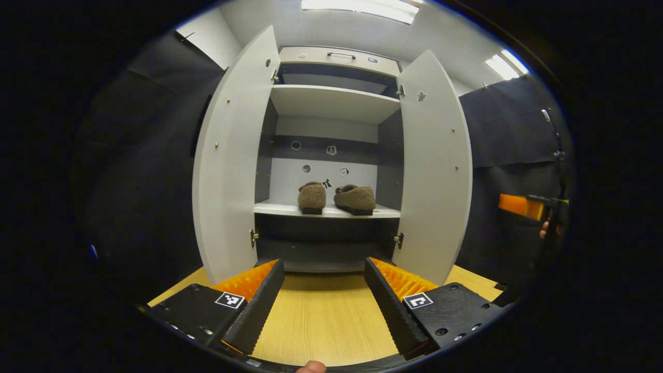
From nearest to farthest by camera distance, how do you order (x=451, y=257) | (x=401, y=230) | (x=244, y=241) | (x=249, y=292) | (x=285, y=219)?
(x=249, y=292), (x=451, y=257), (x=244, y=241), (x=401, y=230), (x=285, y=219)

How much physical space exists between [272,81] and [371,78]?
0.421 meters

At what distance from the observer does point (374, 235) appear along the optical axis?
2.406 ft

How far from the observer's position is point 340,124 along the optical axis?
2.454ft

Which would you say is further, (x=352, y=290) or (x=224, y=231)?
(x=352, y=290)

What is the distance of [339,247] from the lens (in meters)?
0.674

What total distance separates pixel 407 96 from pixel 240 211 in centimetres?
65.1

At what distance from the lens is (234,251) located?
0.319m

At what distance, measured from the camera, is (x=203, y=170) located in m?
0.210

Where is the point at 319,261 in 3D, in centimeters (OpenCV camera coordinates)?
(-3.8, 29.4, 54.2)

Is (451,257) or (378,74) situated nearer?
(451,257)

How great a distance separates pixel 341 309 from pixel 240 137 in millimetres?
603

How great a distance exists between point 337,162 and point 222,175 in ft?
1.828

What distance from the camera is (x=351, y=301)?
41.3 cm

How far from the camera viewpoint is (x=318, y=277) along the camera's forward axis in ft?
1.854

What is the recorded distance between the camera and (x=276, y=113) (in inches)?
26.93

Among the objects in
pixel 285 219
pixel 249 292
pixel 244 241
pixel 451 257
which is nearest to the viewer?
pixel 249 292

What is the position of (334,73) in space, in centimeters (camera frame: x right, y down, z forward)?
(2.0, -57.5, 56.0)

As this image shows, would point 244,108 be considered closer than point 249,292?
No

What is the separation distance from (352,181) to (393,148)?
26.7cm

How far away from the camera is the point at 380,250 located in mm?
631

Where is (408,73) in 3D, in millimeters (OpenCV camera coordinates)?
(279, -464, 394)

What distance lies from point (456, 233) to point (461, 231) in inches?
0.62
